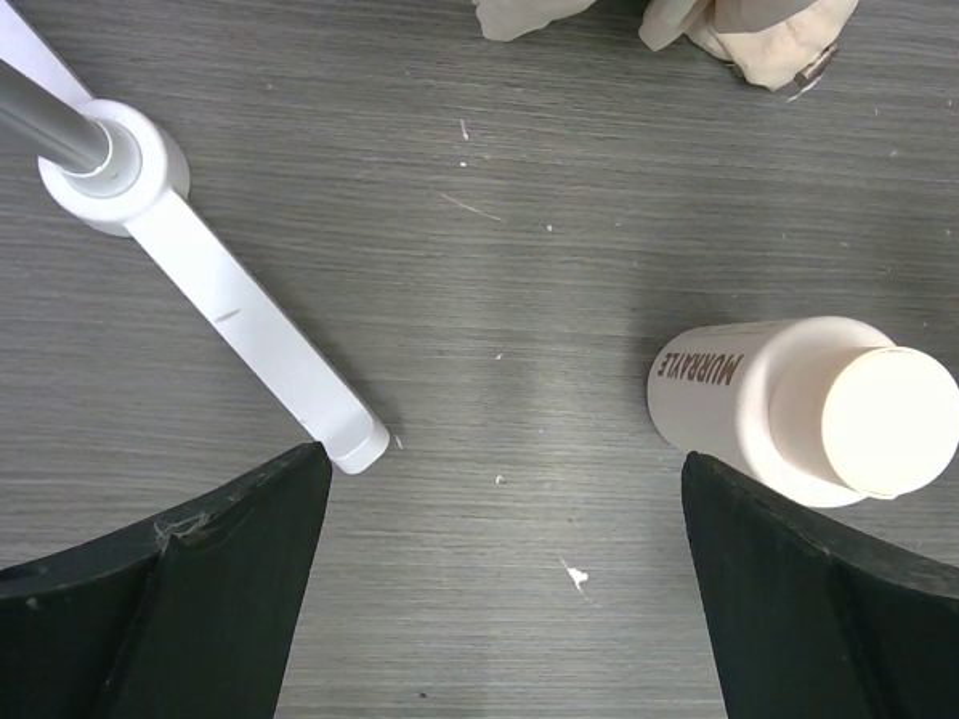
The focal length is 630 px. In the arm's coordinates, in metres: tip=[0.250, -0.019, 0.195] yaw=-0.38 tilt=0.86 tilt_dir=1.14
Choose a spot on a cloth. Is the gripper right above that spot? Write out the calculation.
Cloth: pixel (743, 24)
Going straight down, the gripper lands at: (485, 409)
Offset right in the image ≈ 0.106 m
Offset up in the image ≈ 0.168 m
Image right, in the arm's axes = (cos(yaw), sin(yaw)) = (cos(-0.38), sin(-0.38)) = (0.929, -0.371)
Image up, in the arm's axes = (-sin(yaw), cos(yaw)) = (0.371, 0.929)
Move = offset right * image right + offset up * image up = 0.106 * (0.929, -0.371) + 0.168 * (0.371, 0.929) = (0.161, 0.117) m
Goal = tip + move = (0.250, -0.019) + (0.161, 0.117) = (0.411, 0.098) m
Distance to move = sqrt(0.161^2 + 0.117^2) = 0.199 m
Lined up (within 0.02 m)? 0.199 >= 0.02, so no
